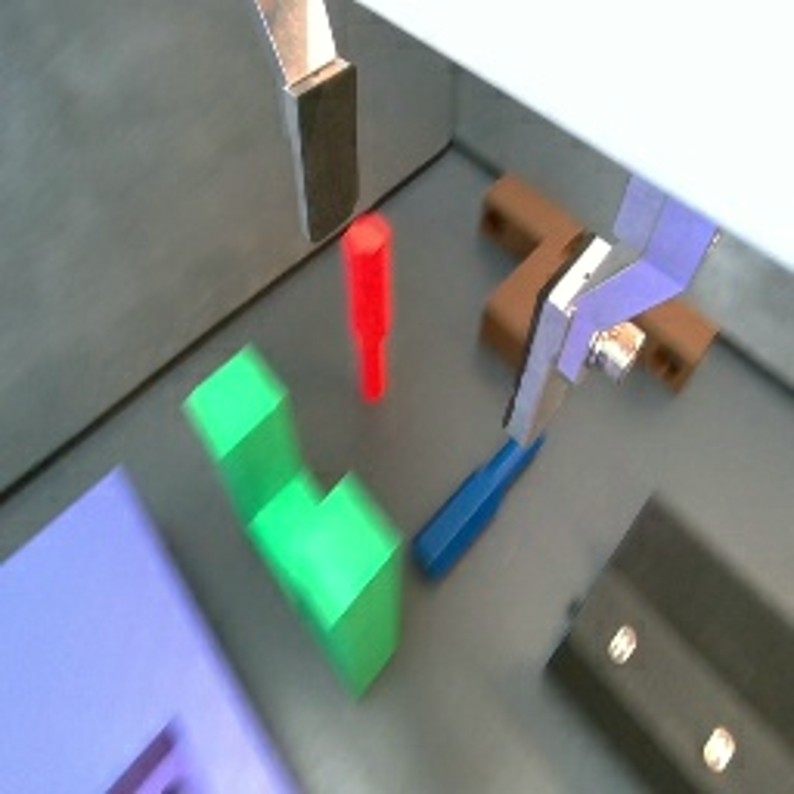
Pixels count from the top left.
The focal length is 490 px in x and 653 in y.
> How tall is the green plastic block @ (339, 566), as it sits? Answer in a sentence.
The green plastic block @ (339, 566) stands 3.9 in high.
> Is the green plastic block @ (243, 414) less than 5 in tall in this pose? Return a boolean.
true
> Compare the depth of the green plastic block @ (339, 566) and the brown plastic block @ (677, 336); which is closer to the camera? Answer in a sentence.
Between the green plastic block @ (339, 566) and the brown plastic block @ (677, 336), the one that comes first in depth is the green plastic block.
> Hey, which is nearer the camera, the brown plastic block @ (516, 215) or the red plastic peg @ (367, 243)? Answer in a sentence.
Looking at the brown plastic block @ (516, 215) and the red plastic peg @ (367, 243), what sits nearer the lens is the red plastic peg.
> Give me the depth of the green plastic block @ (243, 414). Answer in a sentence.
The green plastic block @ (243, 414) sits 8.1 in from the camera.
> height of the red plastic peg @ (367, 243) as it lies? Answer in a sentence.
As it sits, the red plastic peg @ (367, 243) is 3.9 in tall.
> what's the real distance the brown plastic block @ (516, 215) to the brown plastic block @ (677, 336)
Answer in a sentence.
The vector from the brown plastic block @ (516, 215) to the brown plastic block @ (677, 336) has a length of 5.1 in.
